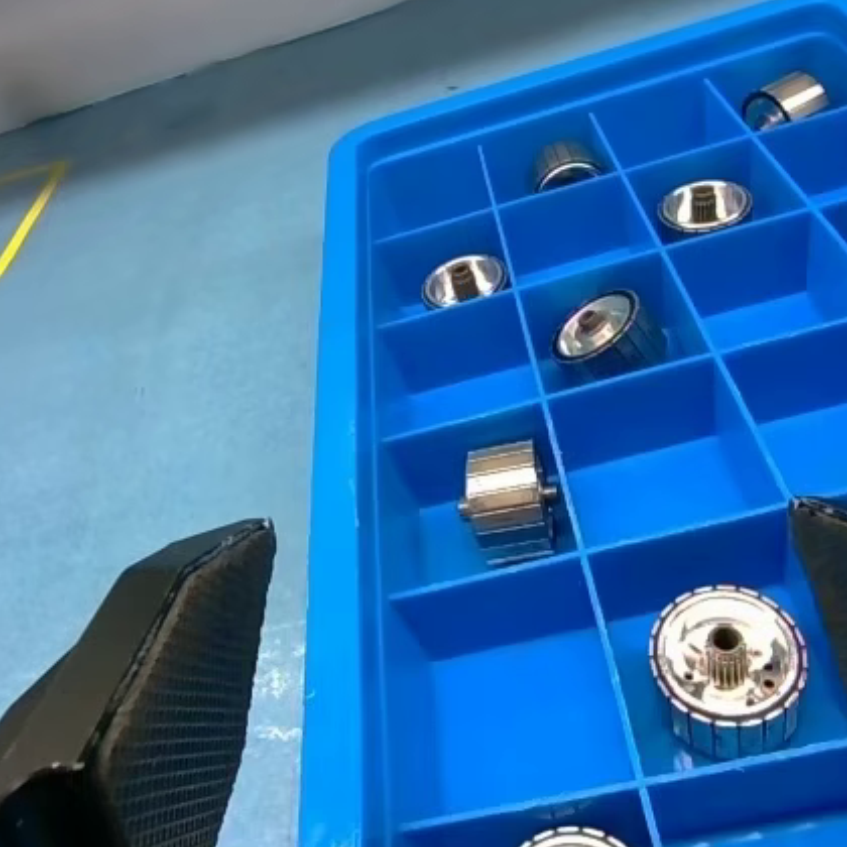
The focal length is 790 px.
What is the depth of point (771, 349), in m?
0.223
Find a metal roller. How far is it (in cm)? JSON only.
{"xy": [727, 650], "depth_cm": 18.1}
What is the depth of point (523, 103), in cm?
33.4
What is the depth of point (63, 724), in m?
0.063
